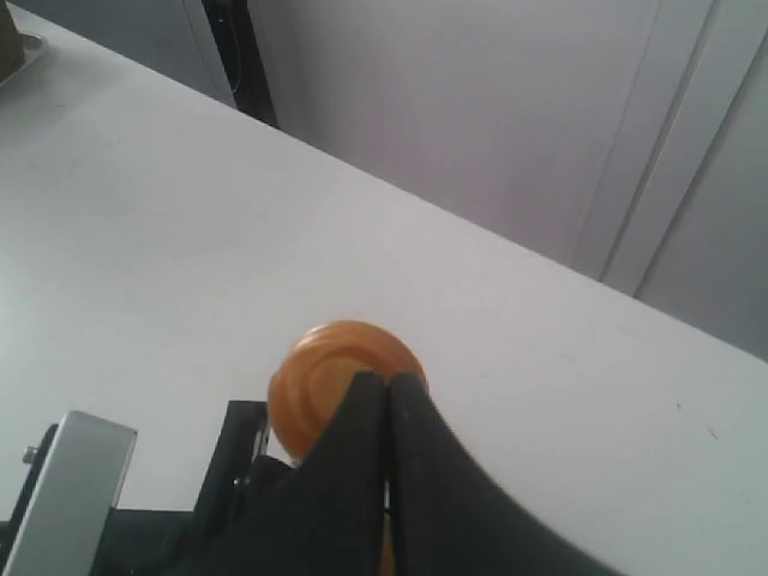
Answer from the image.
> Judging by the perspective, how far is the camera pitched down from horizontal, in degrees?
54°
